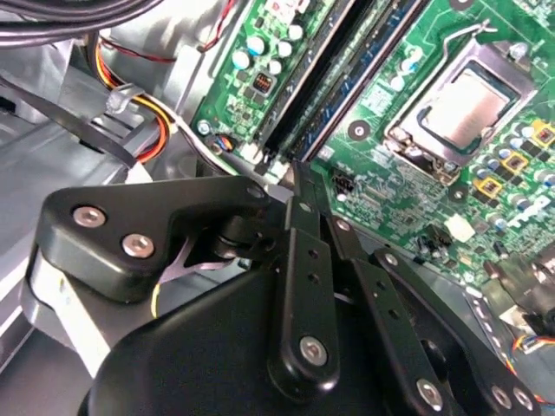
Query: What's the depth to the spot at x=511, y=121? Give it in cm.
Result: around 17.9 centimeters
Query: Tell me if the spot at x=258, y=195 is farther away than the spot at x=244, y=301. Reply YES or NO.
Result: YES
Query: For this image, is the camera closer to the spot at x=369, y=369 or not, when compared with the spot at x=48, y=133? Reply YES or NO.
Result: YES
